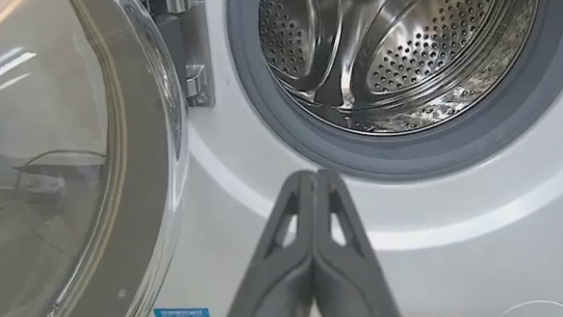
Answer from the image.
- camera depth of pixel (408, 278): 0.55 m
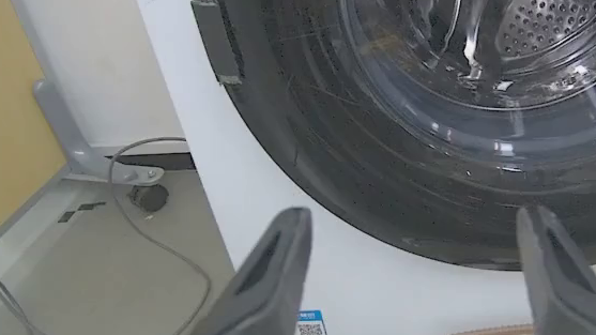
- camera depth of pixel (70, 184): 1.20 m
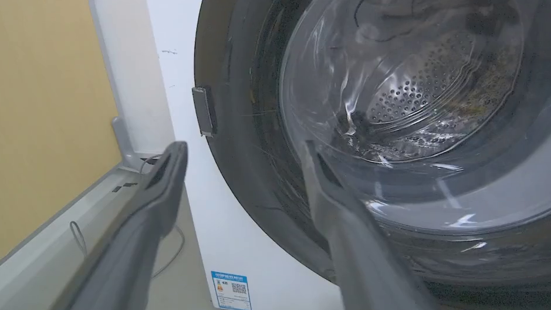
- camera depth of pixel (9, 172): 0.65 m
